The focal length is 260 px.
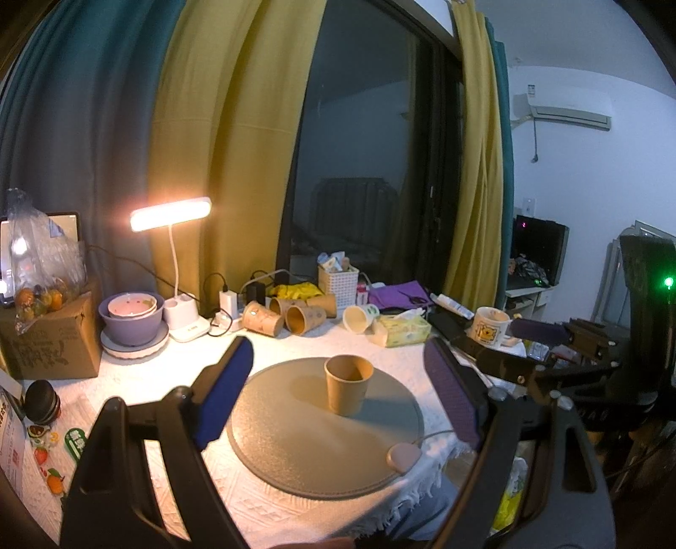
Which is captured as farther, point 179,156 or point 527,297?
point 527,297

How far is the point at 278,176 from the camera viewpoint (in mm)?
606

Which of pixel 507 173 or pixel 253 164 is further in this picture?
pixel 507 173

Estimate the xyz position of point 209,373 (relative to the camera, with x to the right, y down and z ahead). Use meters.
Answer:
(-0.047, 0.037, 0.082)

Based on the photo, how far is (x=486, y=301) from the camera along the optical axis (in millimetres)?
1162

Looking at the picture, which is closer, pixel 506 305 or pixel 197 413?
pixel 197 413

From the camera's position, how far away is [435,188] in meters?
1.191

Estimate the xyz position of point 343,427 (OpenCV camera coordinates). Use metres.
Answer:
(0.010, 0.228, 0.338)

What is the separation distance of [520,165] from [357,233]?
1.763 meters

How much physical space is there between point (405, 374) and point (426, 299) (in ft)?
1.193

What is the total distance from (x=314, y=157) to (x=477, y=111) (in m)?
0.895

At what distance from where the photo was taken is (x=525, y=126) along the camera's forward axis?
1.558 m

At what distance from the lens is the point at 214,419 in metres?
0.072

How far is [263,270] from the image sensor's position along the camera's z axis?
69.7cm

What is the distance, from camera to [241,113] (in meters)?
0.486

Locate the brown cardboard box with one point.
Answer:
(47, 338)

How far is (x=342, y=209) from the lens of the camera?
39.00 inches

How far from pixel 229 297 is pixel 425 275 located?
1.014 meters
